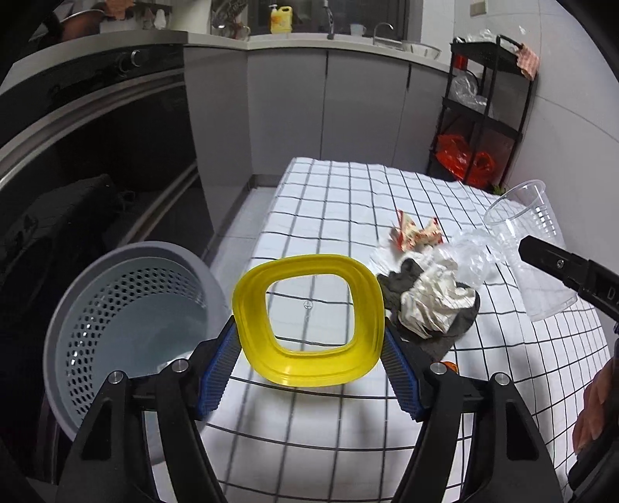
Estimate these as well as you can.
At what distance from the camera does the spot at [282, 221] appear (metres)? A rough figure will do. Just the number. 0.33
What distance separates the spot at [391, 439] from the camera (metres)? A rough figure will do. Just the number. 0.14
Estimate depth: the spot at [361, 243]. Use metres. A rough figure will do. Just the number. 0.30
